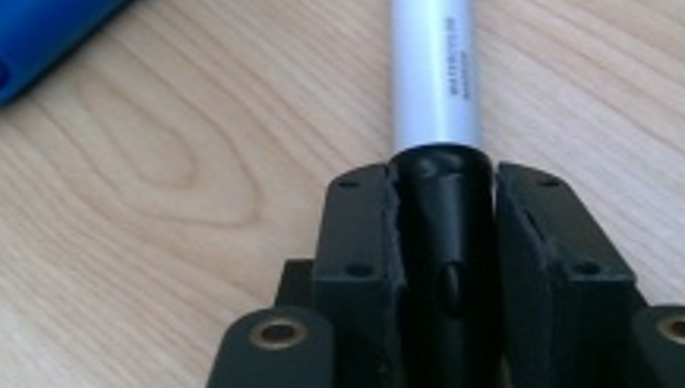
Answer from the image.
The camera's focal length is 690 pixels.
Which is the more faraway one, the surface at <175, 108> or the surface at <610, 326>?
Answer: It would be the surface at <175, 108>.
I'm trying to figure out if the surface at <430, 244> or the surface at <127, 102> is closer to the camera. Which?
Answer: The surface at <430, 244> sits closer.
Based on this photo, what's the distance between the surface at <64, 156> and the blue-capped marker at <42, 1>? [millimetres]
Answer: I get 27 millimetres.
Report the point-to-point distance between the surface at <610, 326> and the surface at <162, 124>. [millimetres]
Answer: The distance is about 87 millimetres.
what depth is the blue-capped marker at <42, 1> at
[millimetres]
Answer: 119 millimetres.
How far back from the lens is the surface at <235, 235>? [millimetres]
Answer: It's roughly 117 millimetres from the lens.
Can you tell how far the surface at <162, 124> is from the camera? [millimetres]
Answer: Roughly 126 millimetres.
